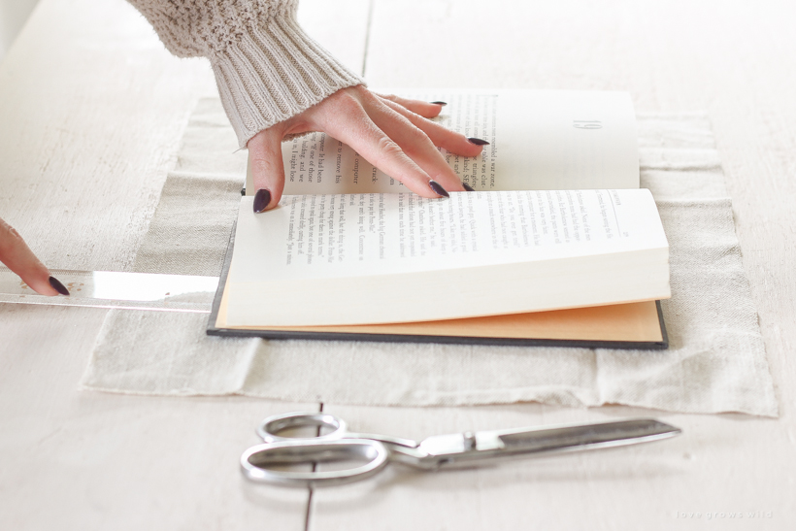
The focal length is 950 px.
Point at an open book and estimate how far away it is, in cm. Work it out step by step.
Position in the image: (465, 242)
Endpoints: (228, 269), (655, 211)
Span in pixels = sqrt((655 - 228)^2 + (269 - 211)^2) = 431 px
Real span: about 21.4 cm
Depth = focal length * real span / span in pixels = 950 * 21.4 / 431 = 47.2 cm
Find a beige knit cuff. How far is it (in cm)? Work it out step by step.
Position in the image: (276, 76)
Endpoints: (221, 93), (334, 58)
Span in pixels = sqrt((334 - 221)^2 + (93 - 58)^2) = 118 px
Real span: about 6.9 cm
Depth = focal length * real span / span in pixels = 950 * 6.9 / 118 = 55.6 cm
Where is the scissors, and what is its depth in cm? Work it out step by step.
Position in the image: (415, 450)
Endpoints: (241, 458), (679, 431)
Span in pixels = sqrt((679 - 241)^2 + (458 - 431)^2) = 439 px
Real span: about 19.2 cm
Depth = focal length * real span / span in pixels = 950 * 19.2 / 439 = 41.5 cm
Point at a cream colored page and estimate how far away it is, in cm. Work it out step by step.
Position in the image: (436, 232)
Endpoints: (238, 244), (657, 220)
Span in pixels = sqrt((657 - 238)^2 + (244 - 220)^2) = 420 px
Real span: about 21.1 cm
Depth = focal length * real span / span in pixels = 950 * 21.1 / 420 = 47.7 cm
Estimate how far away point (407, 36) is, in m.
0.741
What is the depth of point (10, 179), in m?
0.578
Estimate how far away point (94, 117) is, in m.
0.638
